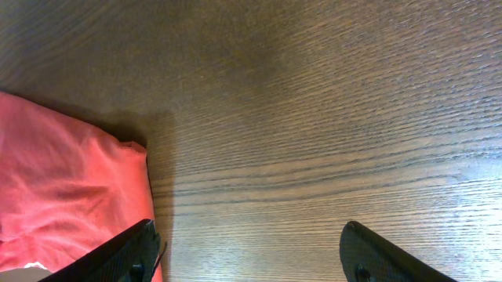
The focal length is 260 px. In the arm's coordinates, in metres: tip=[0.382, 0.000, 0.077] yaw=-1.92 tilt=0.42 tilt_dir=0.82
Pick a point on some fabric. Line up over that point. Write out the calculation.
Fabric: at (75, 196)
Where the gripper would land: (297, 161)
Gap right in the image ≈ -0.206 m
Gap up in the image ≈ -0.059 m
Image right, in the arm's axes = (cos(yaw), sin(yaw)) = (cos(-1.92), sin(-1.92)) = (-0.342, -0.940)
Image up, in the arm's axes = (-sin(yaw), cos(yaw)) = (0.940, -0.342)
Move = gap right · image right + gap up · image up = -0.206 · (-0.342, -0.940) + (-0.059) · (0.940, -0.342) = (0.015, 0.214) m
Goal = tip + move = (0.382, 0.000) + (0.015, 0.214) = (0.397, 0.214) m
Length of the move = √(0.015² + 0.214²) = 0.215 m
Lined up before moving (within 0.02 m)? 0.215 ≥ 0.02, so no
